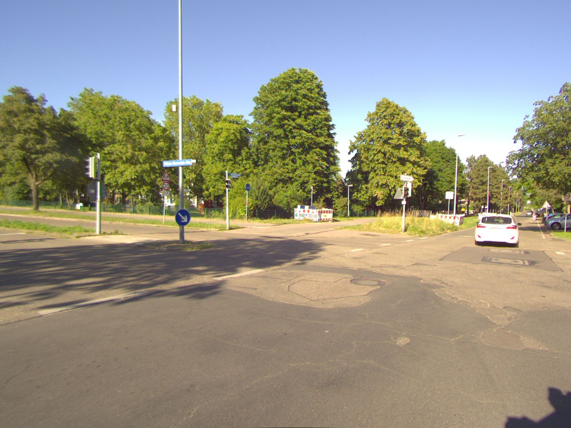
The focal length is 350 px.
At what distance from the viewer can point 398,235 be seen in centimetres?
1840

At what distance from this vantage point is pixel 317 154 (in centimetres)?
4148

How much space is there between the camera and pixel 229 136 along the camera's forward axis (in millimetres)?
42511

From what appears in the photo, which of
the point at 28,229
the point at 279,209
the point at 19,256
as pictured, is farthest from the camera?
the point at 279,209

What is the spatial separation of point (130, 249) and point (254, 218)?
17470mm

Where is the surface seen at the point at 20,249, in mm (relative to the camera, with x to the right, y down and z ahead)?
(-7305, 954, 9933)

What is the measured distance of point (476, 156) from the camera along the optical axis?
75166 mm

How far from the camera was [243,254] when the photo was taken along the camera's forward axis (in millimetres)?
9942

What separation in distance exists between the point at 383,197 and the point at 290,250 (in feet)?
146

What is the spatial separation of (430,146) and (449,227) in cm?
4422

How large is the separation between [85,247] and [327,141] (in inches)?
1417

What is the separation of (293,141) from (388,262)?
139 feet

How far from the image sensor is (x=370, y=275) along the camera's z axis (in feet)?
23.6

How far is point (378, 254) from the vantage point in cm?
1062

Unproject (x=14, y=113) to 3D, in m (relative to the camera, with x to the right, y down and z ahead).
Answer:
(-24.22, -8.61, 32.38)

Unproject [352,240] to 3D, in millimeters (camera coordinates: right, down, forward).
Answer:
(2786, 1066, 14386)

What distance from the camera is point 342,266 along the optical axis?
27.7ft

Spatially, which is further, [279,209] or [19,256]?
[279,209]

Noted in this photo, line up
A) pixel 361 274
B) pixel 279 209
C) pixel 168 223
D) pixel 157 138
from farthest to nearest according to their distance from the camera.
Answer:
pixel 157 138 → pixel 279 209 → pixel 168 223 → pixel 361 274

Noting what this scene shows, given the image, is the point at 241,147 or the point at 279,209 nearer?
the point at 279,209

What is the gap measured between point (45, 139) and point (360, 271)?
3550cm

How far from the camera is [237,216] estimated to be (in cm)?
2845
